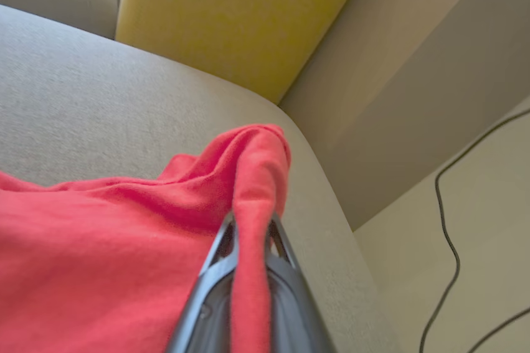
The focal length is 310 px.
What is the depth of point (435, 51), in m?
0.346
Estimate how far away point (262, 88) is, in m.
0.526
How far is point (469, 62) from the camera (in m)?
0.357
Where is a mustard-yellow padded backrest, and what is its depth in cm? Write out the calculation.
Pixel: (230, 5)
Edges: (118, 22), (331, 22)
Span in the image = 331 - 118 = 213 px
Real span ≈ 32.2 cm
Depth = focal length * real span / span in the image = 310 * 32.2 / 213 = 46.9 cm
